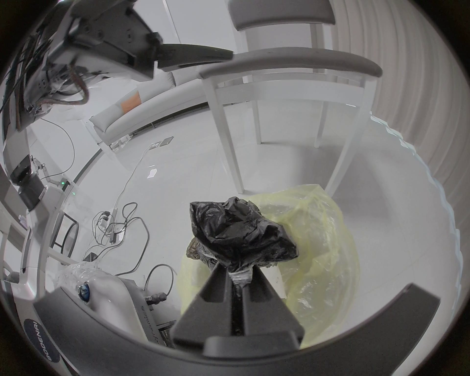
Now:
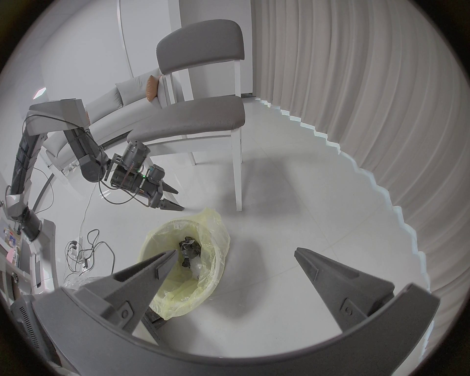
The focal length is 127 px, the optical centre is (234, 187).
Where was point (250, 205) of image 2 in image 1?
[335, 199]
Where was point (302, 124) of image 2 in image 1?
[373, 117]
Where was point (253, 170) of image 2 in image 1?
[332, 158]
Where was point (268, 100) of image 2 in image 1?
hidden
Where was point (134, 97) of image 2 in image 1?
[187, 77]
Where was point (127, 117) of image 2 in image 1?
[180, 96]
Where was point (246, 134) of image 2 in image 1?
[315, 119]
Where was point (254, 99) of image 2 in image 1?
hidden
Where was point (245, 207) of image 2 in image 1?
hidden
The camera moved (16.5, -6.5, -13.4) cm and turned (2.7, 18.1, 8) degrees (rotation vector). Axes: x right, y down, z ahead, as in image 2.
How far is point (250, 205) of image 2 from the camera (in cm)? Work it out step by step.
Match in image 1: (335, 199)
Lens distortion: too large to triangulate
Depth ~ 64.4 cm
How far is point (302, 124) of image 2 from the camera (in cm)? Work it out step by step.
Match in image 1: (373, 117)
Lens distortion: too large to triangulate
Depth ~ 126.0 cm
